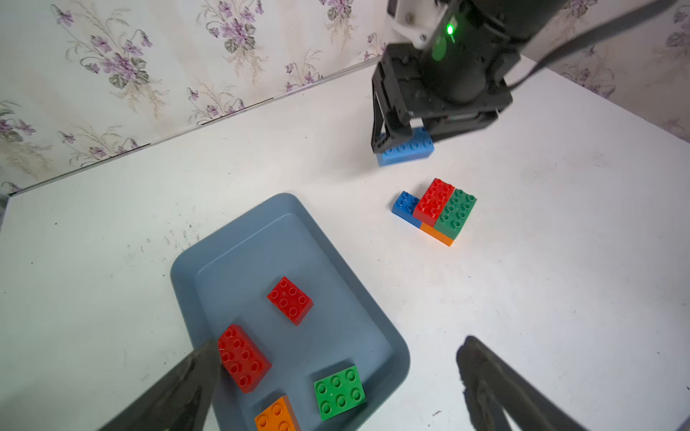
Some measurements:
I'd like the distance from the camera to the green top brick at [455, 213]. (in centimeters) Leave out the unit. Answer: 32.9
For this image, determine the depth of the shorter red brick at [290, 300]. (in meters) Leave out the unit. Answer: 0.298
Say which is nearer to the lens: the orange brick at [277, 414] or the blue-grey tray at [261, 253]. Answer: orange brick
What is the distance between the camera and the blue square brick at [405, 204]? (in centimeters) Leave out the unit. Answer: 36.6
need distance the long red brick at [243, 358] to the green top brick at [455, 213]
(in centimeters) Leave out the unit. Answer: 31.0
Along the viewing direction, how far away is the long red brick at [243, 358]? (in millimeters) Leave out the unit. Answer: 267
